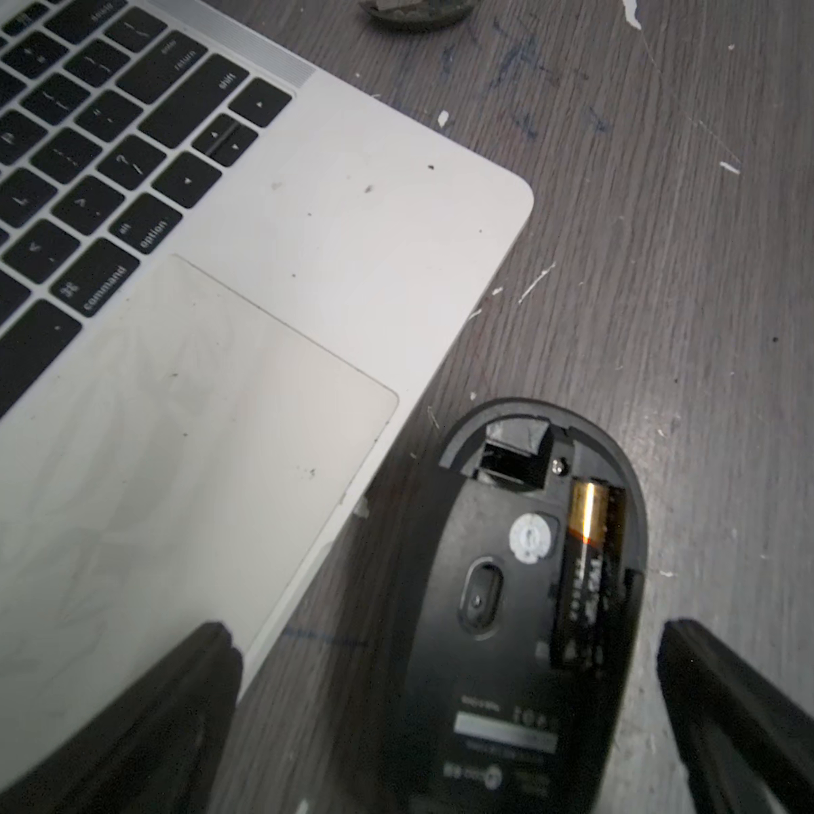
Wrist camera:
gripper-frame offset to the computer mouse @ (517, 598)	1.7 cm to the right; 0.6 cm up; 0.7 cm forward.
